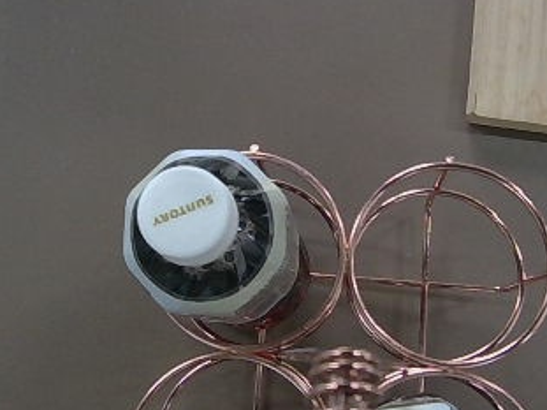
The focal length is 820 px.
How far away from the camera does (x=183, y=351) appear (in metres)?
0.462

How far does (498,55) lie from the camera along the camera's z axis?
1.602ft

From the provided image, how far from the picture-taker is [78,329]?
1.516ft

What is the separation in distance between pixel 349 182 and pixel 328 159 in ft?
0.060

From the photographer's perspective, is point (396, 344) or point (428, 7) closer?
point (396, 344)

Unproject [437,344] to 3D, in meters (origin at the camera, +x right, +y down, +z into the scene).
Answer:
(0.093, 0.079, 0.467)

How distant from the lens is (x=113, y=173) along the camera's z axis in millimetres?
478

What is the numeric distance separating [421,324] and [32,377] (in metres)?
0.219

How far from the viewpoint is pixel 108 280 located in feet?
1.533

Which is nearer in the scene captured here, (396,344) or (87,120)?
(396,344)

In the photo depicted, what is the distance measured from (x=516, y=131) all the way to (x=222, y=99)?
177 millimetres

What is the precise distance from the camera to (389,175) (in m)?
0.483

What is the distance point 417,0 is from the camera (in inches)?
19.79

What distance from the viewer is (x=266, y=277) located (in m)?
0.309

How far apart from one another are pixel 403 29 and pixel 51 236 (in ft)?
0.801

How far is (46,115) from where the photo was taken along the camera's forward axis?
19.01 inches

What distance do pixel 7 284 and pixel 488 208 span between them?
280 mm

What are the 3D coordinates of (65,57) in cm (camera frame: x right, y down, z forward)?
(-12.5, -8.9, 48.9)

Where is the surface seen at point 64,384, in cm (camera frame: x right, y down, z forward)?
(-11.6, 10.0, 45.7)

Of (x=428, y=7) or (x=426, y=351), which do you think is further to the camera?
(x=428, y=7)

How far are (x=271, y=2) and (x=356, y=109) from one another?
8.5cm
